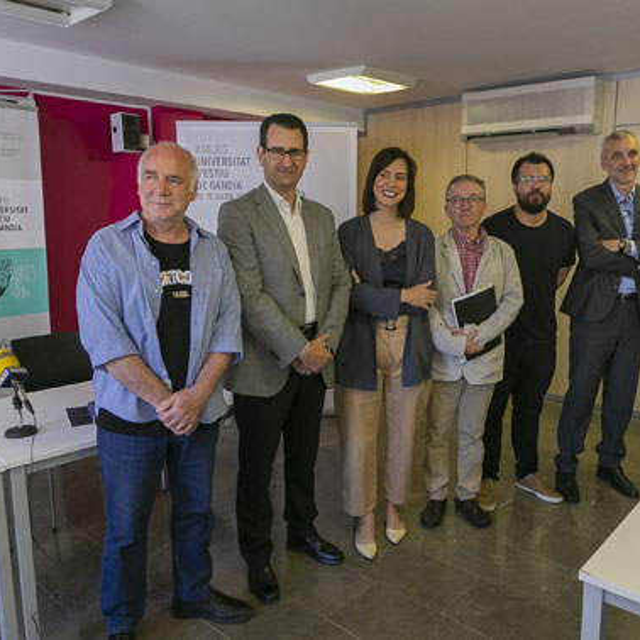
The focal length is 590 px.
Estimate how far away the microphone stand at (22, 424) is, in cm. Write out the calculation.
Edge pixels: (24, 390), (14, 439)
Real size ≈ 18.1 cm
Size in pixels = √((24 − 14)² + (439 − 390)²) = 50 px
Distance from the camera = focal length × real size / size in pixels = 590 × 18.1 / 50 = 213.6 cm
